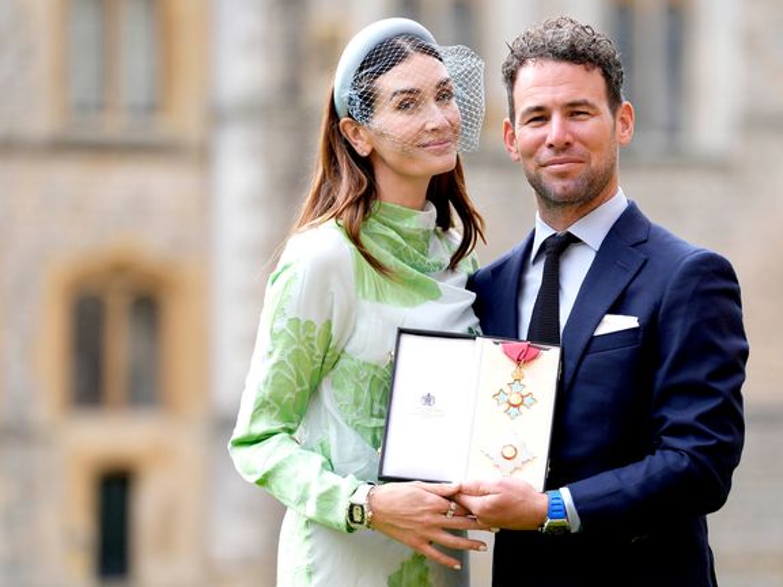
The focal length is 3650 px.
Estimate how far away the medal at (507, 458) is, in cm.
585.9
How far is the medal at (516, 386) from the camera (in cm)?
590.2
